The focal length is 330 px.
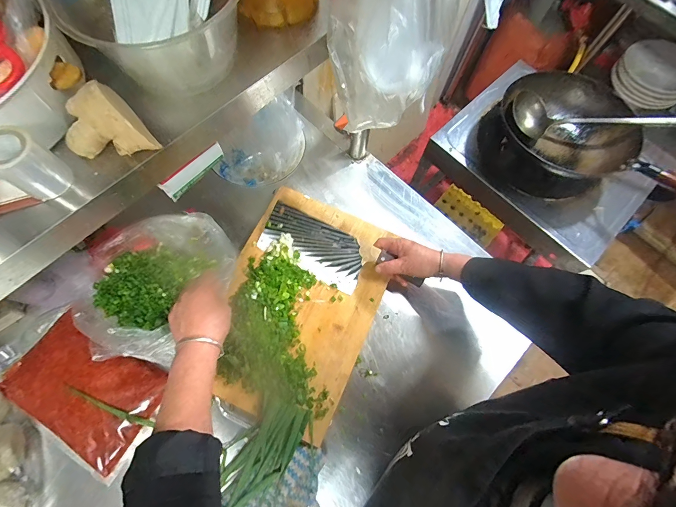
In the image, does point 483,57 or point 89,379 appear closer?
point 89,379

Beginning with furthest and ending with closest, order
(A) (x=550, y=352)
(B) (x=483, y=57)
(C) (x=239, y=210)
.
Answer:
(B) (x=483, y=57) → (C) (x=239, y=210) → (A) (x=550, y=352)

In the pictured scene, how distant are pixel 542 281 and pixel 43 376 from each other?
2.565ft

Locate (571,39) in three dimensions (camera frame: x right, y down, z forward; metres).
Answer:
(0.825, -0.756, 1.171)

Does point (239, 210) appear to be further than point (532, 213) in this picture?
No

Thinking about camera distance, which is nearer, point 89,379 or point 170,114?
point 170,114

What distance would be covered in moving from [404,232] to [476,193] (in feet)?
0.96

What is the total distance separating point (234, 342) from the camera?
558 mm

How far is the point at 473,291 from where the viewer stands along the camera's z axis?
51.6 centimetres

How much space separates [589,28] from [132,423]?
1.64 meters

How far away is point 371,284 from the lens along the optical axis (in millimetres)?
614

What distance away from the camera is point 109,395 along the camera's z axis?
543 mm

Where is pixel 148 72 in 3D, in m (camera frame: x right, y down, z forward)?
(-0.182, -0.173, 0.317)

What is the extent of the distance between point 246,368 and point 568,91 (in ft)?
3.34

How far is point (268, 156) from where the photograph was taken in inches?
23.86

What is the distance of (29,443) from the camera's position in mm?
528

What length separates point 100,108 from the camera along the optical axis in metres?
0.29

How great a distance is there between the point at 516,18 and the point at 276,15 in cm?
120.6

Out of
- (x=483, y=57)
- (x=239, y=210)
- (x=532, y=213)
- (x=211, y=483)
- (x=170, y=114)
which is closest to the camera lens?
(x=211, y=483)

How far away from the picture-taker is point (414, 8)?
306 millimetres

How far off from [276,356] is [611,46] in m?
1.50

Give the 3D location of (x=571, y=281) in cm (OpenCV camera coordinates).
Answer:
(31.3, 3.8, 44.4)

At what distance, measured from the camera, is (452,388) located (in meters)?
0.59
